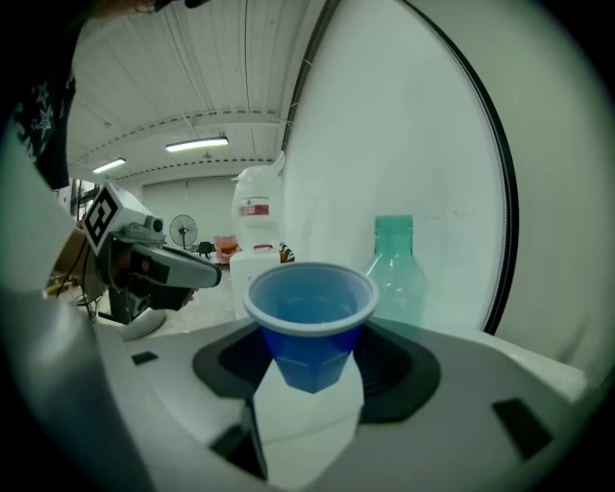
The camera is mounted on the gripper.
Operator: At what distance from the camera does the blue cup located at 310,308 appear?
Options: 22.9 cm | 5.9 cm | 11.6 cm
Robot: 11.6 cm
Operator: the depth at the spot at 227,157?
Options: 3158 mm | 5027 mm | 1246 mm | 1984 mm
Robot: 3158 mm
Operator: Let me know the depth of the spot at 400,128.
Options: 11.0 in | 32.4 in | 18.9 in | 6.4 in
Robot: 11.0 in
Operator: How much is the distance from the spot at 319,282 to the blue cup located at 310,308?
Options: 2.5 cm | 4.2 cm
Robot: 2.5 cm
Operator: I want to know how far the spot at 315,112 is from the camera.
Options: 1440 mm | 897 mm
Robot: 897 mm
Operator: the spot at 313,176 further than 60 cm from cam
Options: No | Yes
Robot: Yes
